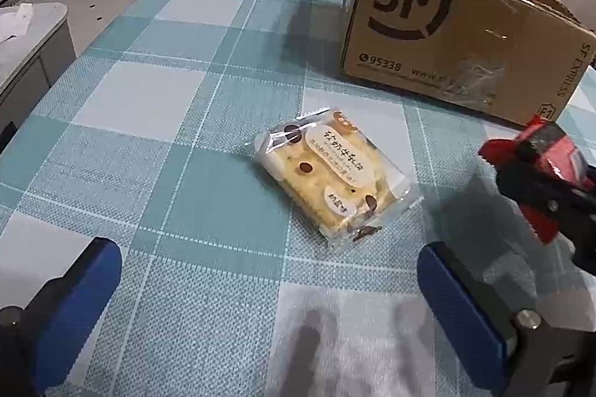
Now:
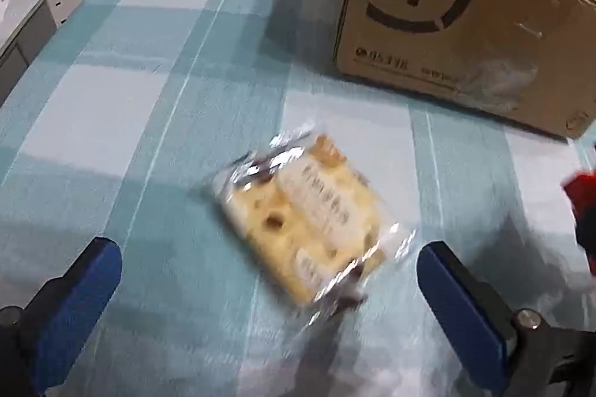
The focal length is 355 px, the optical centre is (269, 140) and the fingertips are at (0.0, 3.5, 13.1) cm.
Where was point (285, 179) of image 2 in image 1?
[310, 140]
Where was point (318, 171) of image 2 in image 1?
[335, 135]
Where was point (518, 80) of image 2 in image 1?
[491, 78]
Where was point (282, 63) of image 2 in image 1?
[299, 68]
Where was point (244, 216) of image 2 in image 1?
[280, 165]
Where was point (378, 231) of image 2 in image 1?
[387, 180]
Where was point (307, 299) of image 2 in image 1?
[335, 222]
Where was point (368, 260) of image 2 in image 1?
[381, 201]
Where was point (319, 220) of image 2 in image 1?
[340, 169]
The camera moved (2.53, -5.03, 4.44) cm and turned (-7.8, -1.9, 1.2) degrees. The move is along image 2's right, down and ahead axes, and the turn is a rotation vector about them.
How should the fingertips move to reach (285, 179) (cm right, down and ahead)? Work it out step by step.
In image 1: (310, 140)
Lens distortion: small
Corrected for the turn = (310, 140) rotated by (7.8, 1.9, -1.2) degrees = (322, 90)
Disparity in y = 90 - 179 = -89 px
Pixels from centre = 90 - 140 = -50 px
Depth = (focal length · move down - pixels from centre · move ahead) / disparity = (355 · (-5.03) - (-50) · 4.44) / (-89) = (-1785.65 - (-222)) / (-89) = -1563.65 / (-89) = 17.6 cm
Right of the camera = (x - centre x) · depth / focal length = (285 - 269) · 17.6 / 355 = 0.8 cm
Down from the camera = (y - centre y) · depth / focal length = (179 - 140) · 17.6 / 355 = 1.9 cm
From the fingertips = (right, down, depth) - fingertips = (0.8, 1.9, 17.6) - (0.0, 3.5, 13.1) = (0.8, -1.6, 4.5) cm
Between the fingers? no
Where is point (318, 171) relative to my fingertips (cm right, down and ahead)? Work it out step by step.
In image 1: (335, 135)
Lens distortion: small
Corrected for the turn = (335, 135) rotated by (7.8, 1.9, -1.2) degrees = (347, 85)
Disparity in y = 85 - 171 = -86 px
Pixels from centre = 85 - 140 = -55 px
Depth = (focal length · move down - pixels from centre · move ahead) / disparity = (355 · (-5.03) - (-55) · 4.44) / (-86) = (-1785.65 - (-244.2)) / (-86) = -1541.45 / (-86) = 17.9 cm
Right of the camera = (x - centre x) · depth / focal length = (318 - 269) · 17.9 / 355 = 2.5 cm
Down from the camera = (y - centre y) · depth / focal length = (171 - 140) · 17.9 / 355 = 1.6 cm
From the fingertips = (right, down, depth) - fingertips = (2.5, 1.6, 17.9) - (0.0, 3.5, 13.1) = (2.5, -1.9, 4.8) cm
Between the fingers? no
